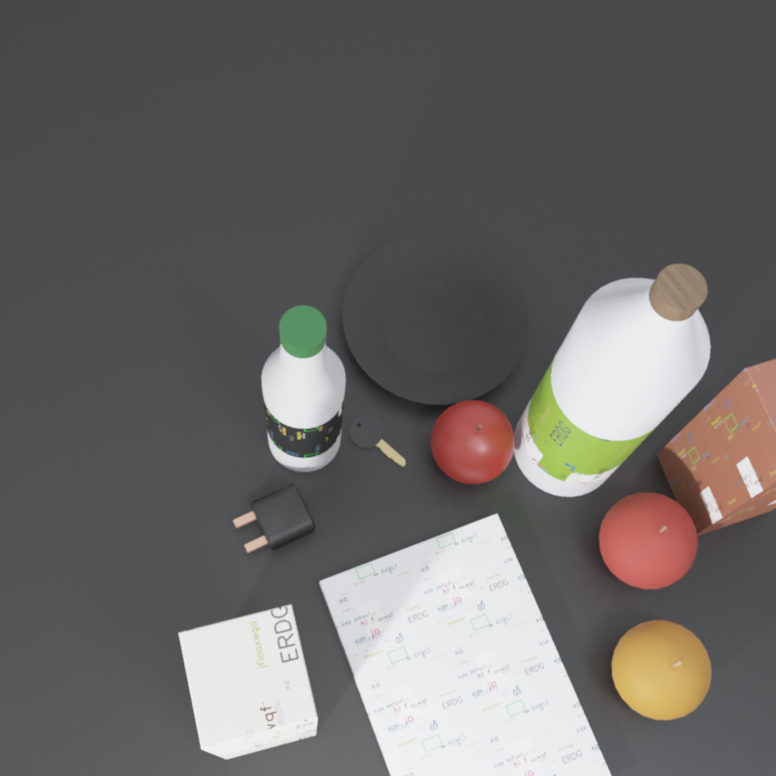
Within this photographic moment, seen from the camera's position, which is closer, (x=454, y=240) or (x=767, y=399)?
(x=767, y=399)

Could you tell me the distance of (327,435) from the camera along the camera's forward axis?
831mm

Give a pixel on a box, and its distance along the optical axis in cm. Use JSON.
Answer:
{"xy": [249, 683], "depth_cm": 64.3}

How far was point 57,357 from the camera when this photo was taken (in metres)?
0.922

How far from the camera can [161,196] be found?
98.1 cm

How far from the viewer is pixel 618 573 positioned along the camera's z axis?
851 mm

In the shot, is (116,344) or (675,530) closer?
(675,530)

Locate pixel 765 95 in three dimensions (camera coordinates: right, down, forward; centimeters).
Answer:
(36.7, -28.4, 106.4)

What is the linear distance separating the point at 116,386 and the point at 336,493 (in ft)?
0.676

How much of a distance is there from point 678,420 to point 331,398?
336mm

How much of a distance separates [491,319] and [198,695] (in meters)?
0.444

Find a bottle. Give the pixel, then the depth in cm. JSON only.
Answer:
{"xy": [303, 393], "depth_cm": 75.2}

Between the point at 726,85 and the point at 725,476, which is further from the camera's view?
the point at 726,85

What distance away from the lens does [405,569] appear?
867mm

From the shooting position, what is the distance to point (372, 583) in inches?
33.91

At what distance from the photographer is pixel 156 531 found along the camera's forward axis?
34.52 inches

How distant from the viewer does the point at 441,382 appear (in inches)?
36.48

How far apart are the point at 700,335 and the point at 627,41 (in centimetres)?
50.4

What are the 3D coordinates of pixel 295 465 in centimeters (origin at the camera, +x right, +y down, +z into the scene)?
(-7.5, 6.2, 88.6)
